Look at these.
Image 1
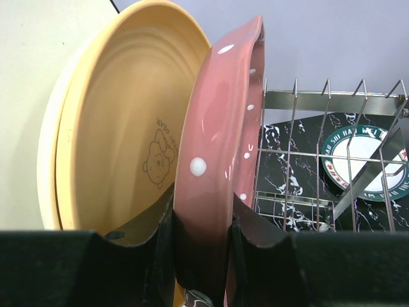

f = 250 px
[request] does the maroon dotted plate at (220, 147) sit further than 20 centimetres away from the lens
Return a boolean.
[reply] False
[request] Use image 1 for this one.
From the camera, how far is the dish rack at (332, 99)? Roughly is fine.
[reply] Looks like 26 centimetres.
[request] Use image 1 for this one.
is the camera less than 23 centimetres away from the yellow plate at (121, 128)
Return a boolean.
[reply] True
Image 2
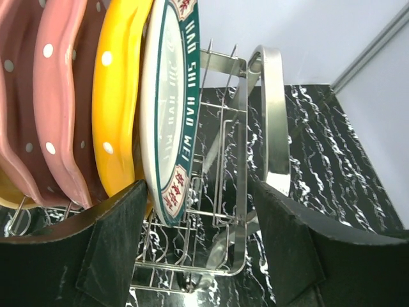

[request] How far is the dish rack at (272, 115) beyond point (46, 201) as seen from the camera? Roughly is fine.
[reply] By about 5 centimetres.
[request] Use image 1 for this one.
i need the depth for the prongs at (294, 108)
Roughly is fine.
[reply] The prongs at (294, 108) sits about 27 centimetres away.
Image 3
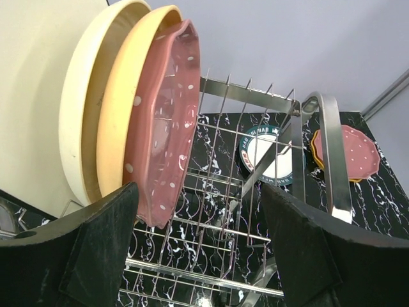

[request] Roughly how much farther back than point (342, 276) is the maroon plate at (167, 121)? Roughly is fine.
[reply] I'd say 23 centimetres.
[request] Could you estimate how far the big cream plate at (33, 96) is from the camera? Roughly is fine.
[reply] 19 centimetres from the camera.
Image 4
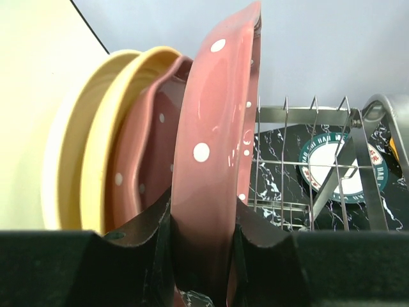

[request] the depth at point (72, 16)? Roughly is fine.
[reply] 21 centimetres or so.
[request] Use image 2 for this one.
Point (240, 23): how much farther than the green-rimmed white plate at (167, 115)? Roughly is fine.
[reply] Point (240, 23) is 35 centimetres farther back.
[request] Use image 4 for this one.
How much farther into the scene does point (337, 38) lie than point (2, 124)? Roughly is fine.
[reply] It's 35 centimetres farther away.
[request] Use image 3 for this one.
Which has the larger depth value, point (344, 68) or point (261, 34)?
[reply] That's point (344, 68).
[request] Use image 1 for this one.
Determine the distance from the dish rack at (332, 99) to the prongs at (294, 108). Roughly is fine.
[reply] The distance is about 4 centimetres.
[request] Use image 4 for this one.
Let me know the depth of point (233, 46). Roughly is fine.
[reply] 10 centimetres or so.
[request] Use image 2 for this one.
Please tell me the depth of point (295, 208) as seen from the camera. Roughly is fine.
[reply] Roughly 10 centimetres from the viewpoint.
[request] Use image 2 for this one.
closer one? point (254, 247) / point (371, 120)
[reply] It looks like point (254, 247) is nearer.
